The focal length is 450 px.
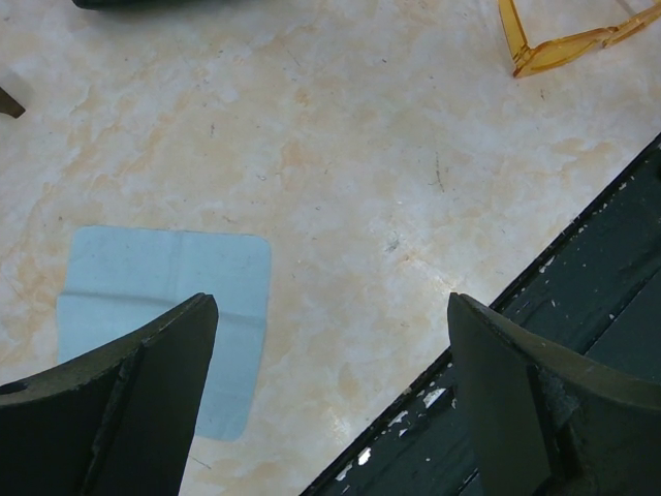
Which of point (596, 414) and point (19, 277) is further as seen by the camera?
point (19, 277)

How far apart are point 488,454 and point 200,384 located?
0.272 feet

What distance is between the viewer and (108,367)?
0.09m

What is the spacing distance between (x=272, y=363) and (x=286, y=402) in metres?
0.03

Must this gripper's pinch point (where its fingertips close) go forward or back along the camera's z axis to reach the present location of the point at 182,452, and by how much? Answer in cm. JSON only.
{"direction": "back", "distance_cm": 3.2}

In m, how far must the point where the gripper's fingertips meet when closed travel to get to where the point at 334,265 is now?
0.17

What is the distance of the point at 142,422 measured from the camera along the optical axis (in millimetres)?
92

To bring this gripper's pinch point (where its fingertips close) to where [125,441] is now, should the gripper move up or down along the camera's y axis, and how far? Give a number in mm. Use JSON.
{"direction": "down", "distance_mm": 18}

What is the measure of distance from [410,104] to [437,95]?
0.02 m

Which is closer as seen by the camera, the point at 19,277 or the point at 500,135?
the point at 19,277

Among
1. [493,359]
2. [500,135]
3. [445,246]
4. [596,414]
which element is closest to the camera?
[596,414]

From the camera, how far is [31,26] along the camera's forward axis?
333mm

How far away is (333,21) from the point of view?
0.36 m

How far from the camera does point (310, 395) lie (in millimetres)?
296

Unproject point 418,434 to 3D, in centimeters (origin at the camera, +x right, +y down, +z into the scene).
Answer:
(5.8, 12.3, 29.4)

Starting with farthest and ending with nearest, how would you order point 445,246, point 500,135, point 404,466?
point 500,135, point 445,246, point 404,466

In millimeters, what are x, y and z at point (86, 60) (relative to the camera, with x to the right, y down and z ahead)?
(-183, -140, 331)

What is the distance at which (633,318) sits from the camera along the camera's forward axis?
320 mm

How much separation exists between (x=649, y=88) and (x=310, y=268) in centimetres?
32.4

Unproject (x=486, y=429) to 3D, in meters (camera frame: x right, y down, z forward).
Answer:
(0.040, 0.046, 0.113)

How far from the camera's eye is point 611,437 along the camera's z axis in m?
0.06

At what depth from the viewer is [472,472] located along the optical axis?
0.29m

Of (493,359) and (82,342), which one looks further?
(82,342)

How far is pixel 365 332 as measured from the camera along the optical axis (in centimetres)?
30.8

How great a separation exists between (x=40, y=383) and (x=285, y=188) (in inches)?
10.13

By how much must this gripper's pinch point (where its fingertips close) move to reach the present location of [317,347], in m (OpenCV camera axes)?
(-0.009, 0.048, 0.153)

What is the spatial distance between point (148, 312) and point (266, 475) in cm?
13.1
